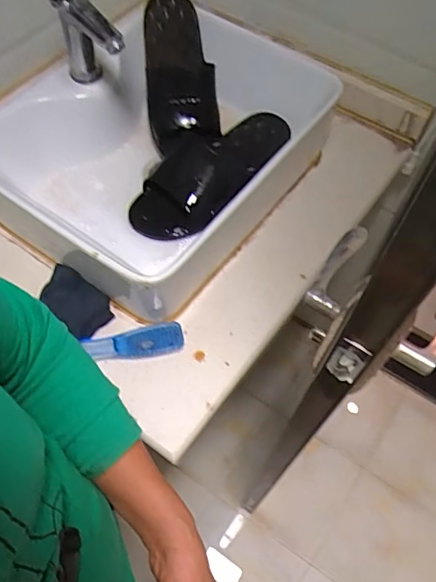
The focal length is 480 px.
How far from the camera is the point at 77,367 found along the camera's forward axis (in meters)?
0.435

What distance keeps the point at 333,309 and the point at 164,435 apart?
29.7cm

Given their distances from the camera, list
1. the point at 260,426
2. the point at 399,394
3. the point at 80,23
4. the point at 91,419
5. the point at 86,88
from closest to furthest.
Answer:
the point at 91,419 < the point at 80,23 < the point at 86,88 < the point at 260,426 < the point at 399,394

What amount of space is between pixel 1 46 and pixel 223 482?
1.099 metres

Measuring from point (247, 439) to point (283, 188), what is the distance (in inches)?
30.15

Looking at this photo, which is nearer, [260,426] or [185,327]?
[185,327]

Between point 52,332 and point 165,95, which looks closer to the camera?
point 52,332

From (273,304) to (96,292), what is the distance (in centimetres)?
25.4

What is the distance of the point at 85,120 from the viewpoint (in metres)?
0.745

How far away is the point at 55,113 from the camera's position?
0.737 metres

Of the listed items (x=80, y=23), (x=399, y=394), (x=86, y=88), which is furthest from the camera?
(x=399, y=394)

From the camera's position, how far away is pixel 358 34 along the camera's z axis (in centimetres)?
85.2

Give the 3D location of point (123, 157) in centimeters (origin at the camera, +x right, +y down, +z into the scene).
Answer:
(-14.5, -20.1, 76.6)

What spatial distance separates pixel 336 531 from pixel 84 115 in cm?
113.0

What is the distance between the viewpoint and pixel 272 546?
3.920 feet

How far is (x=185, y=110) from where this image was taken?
746mm

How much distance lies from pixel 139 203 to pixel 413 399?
109.1cm

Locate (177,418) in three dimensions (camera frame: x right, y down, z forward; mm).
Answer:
(-53, 165, 611)

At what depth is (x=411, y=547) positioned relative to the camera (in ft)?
3.954

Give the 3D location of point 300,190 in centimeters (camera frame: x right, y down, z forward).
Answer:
(14.0, -16.6, 83.9)

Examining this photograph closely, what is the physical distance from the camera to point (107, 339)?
637mm

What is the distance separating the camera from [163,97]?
76.3 cm

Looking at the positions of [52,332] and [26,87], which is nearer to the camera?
[52,332]
